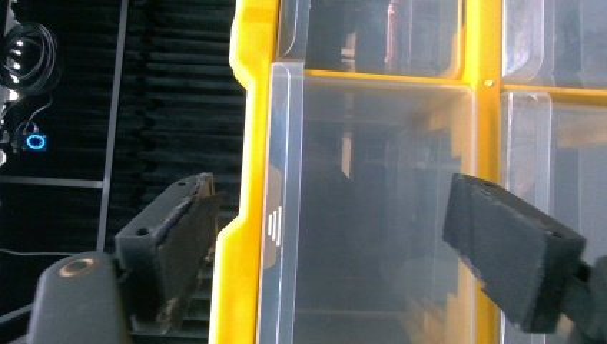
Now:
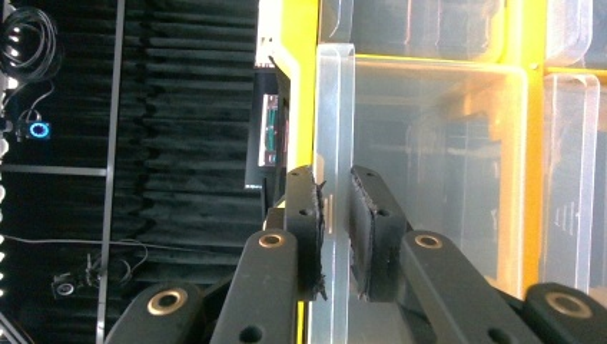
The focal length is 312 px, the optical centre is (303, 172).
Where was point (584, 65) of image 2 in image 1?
[542, 82]
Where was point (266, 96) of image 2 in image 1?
hidden
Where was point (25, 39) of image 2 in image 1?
[26, 52]
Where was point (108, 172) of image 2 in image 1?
[104, 184]
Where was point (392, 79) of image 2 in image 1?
[348, 95]
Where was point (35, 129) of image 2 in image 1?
[31, 141]
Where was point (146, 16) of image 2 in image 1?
[147, 31]
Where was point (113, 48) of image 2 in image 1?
[114, 61]
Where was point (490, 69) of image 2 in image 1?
[446, 86]
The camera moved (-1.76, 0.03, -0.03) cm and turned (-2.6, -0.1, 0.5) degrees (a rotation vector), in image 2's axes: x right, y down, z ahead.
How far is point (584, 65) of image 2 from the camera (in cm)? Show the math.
Same point in image 1: (542, 82)
Lens distortion: small
Without the rotation = (542, 82) rotated by (2.6, 0.1, -0.5) degrees = (545, 64)
Shift in x = 545 - 584 = -39 px
Pixels from centre = 545 - 303 = 242 px
Depth = (focal length * move right - pixels from centre * move ahead) / shift = (312 * (-1.76) - 242 * (-0.03)) / (-39) = (-549.12 - (-7.26)) / (-39) = -541.86 / (-39) = 13.9 cm
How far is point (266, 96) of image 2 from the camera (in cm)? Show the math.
Same point in image 1: hidden, so can't triangulate
Depth ≈ 159.8 cm
